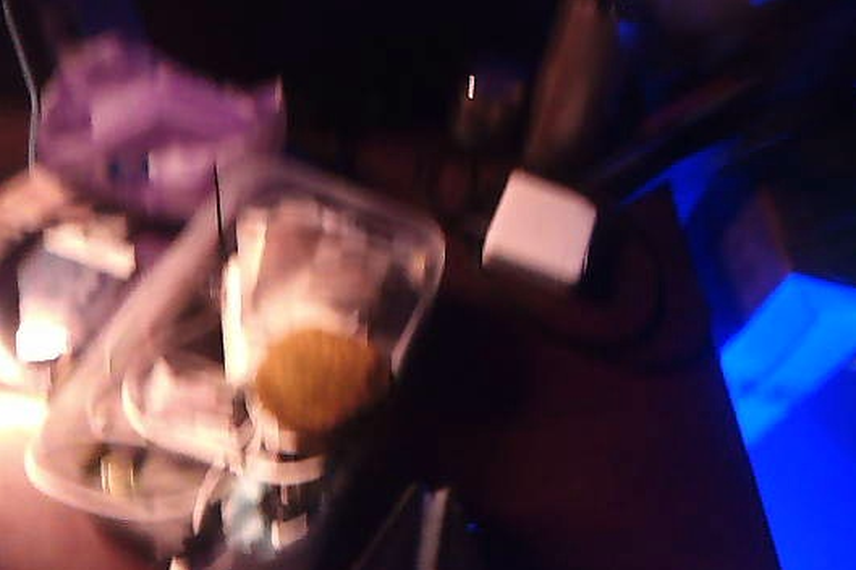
* **the kiwi near (316, 376) width, estimated:** 0.059 meters
* **distance from camera to the kiwi near (316, 376):** 0.366 meters
* **the translucent box near (397, 240) range from camera:** 0.453 meters
* **range the translucent box near (397, 240) to the kiwi near (316, 376):** 0.111 meters
